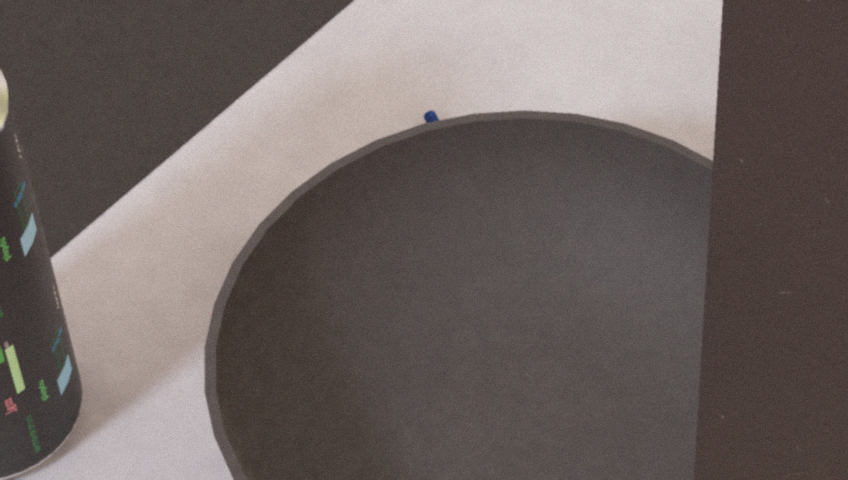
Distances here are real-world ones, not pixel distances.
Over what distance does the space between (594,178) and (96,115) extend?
1.08 metres

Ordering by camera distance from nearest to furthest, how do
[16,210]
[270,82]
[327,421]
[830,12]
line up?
[830,12], [16,210], [327,421], [270,82]

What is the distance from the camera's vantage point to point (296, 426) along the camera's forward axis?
733 millimetres

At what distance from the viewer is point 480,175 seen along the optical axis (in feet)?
2.52

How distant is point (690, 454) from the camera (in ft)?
2.41

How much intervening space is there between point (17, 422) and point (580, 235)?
6.64 inches

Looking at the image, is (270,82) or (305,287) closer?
(305,287)

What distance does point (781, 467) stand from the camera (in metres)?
0.50

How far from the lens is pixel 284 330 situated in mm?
744

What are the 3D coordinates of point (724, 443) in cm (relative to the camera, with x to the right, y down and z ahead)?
(5.6, 3.8, 49.5)

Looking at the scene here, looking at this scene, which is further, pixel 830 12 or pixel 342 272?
pixel 342 272

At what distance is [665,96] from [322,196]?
0.13m

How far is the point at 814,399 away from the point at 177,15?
1.41m

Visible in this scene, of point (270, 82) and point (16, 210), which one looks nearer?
point (16, 210)

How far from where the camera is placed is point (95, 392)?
0.76 m

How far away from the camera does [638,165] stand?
757 millimetres

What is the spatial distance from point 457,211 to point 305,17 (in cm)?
109.9

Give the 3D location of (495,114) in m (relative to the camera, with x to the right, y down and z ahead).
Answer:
(0.020, -0.036, 0.759)

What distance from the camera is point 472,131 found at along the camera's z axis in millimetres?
759

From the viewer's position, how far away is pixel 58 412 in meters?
0.74

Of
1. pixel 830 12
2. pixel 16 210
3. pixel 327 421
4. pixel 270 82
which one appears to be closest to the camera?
pixel 830 12

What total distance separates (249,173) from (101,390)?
0.289ft

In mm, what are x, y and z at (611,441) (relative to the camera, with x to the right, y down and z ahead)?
(52, 56, 739)
